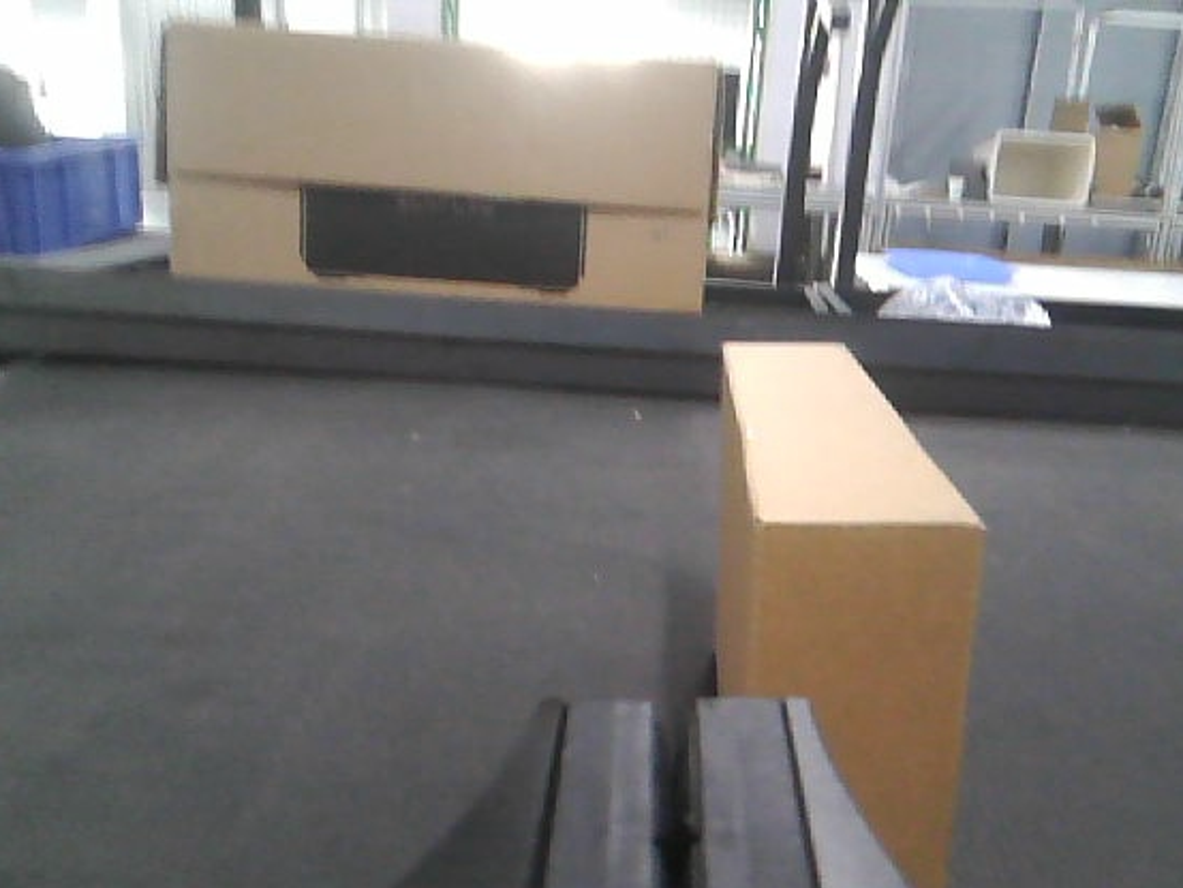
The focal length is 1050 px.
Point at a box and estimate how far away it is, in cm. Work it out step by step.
Position in the image: (424, 165)
Edge pixels: (170, 147), (710, 188)
Span in the image = √((710 - 170)² + (188 - 147)²) = 542 px
True span ≈ 47.6 cm
Depth = focal length × true span / span in the image = 1050 × 47.6 / 542 = 92.2 cm
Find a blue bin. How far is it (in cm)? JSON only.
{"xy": [67, 193], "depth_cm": 166.7}
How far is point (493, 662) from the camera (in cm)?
48.2
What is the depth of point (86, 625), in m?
0.491
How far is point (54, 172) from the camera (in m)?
1.621
